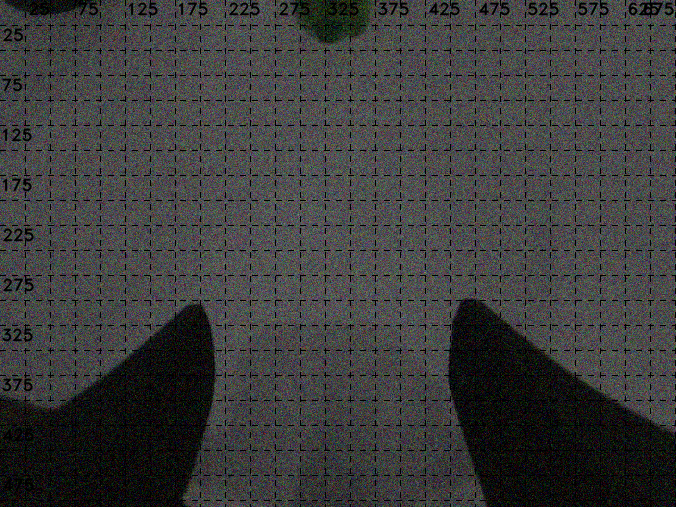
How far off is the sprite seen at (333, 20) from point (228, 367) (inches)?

10.1 inches.

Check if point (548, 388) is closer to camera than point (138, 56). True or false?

True.

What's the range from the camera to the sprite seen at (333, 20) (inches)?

14.9 inches.

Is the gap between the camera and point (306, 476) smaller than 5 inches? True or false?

False.

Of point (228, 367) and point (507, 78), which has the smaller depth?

Point (228, 367).

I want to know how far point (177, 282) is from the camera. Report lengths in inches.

11.5 inches.

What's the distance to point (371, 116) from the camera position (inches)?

14.1 inches.

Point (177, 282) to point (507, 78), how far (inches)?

10.6 inches.

